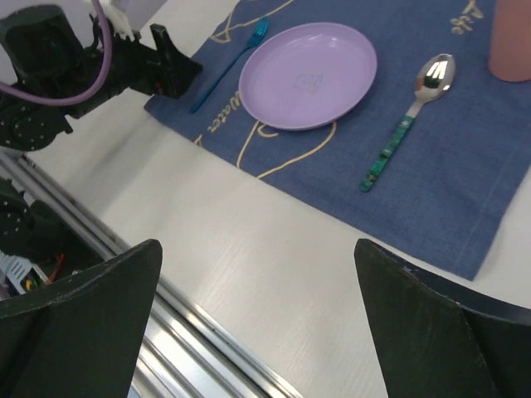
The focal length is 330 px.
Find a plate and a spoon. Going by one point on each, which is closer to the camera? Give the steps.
Plate: pixel (309, 75), depth ≈ 49.4 cm
Spoon: pixel (434, 80), depth ≈ 40.8 cm
Compare the depths: 40.8 < 49.4
Closer: spoon
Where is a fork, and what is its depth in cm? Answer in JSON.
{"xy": [259, 33], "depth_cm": 55.8}
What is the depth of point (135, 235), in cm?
46.9
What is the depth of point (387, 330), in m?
0.11
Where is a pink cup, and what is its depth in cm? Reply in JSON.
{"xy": [509, 62], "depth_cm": 37.3}
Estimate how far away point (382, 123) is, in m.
0.42
